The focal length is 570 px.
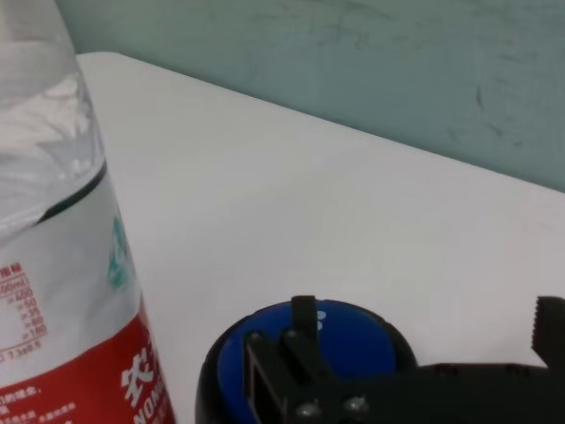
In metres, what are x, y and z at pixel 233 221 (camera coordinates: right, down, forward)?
(-0.032, 0.006, 0.370)

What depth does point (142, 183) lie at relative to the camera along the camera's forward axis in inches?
17.12

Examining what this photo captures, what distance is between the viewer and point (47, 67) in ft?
0.388

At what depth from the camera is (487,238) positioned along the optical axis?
0.323 m

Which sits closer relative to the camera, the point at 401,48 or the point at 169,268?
the point at 169,268

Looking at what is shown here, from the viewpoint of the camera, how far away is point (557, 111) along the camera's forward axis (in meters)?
0.346

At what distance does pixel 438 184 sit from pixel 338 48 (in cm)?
15.5

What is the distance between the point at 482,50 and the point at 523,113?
0.047 m

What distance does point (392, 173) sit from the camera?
406 mm

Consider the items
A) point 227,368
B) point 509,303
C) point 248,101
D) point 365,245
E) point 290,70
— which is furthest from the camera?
point 248,101

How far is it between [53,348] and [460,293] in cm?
20.8

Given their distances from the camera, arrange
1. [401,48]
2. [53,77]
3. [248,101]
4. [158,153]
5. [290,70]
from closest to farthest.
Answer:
[53,77] → [401,48] → [158,153] → [290,70] → [248,101]

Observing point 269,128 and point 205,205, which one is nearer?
point 205,205

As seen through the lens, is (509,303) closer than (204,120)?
Yes

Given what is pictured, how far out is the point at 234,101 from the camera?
58.5 cm

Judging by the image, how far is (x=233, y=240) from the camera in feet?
1.152

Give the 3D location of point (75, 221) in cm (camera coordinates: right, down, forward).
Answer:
(-4.5, 0.2, 12.7)

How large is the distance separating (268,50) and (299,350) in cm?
44.8

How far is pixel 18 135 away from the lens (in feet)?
0.373

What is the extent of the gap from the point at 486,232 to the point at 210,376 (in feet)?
0.636

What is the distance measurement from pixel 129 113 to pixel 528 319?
445 mm

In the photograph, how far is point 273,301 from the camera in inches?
11.56

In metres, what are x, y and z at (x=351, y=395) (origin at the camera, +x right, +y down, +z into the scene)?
(0.013, 0.035, 0.110)
